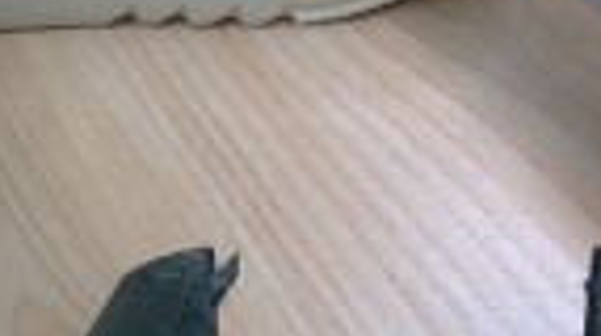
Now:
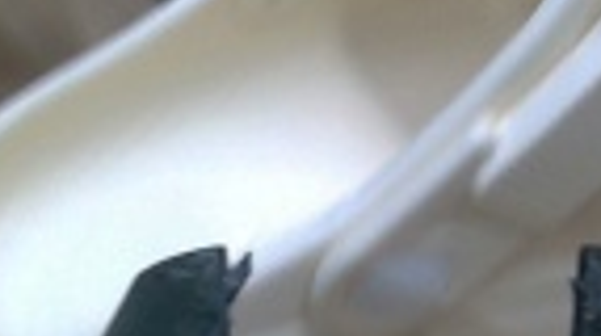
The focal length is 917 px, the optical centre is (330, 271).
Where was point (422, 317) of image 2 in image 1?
moved
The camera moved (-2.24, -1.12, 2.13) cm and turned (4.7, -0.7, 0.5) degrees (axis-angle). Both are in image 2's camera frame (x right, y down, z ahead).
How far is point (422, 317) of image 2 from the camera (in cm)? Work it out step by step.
Match in image 1: it moved, so can't triangulate
Estimated depth ≈ 15.9 cm
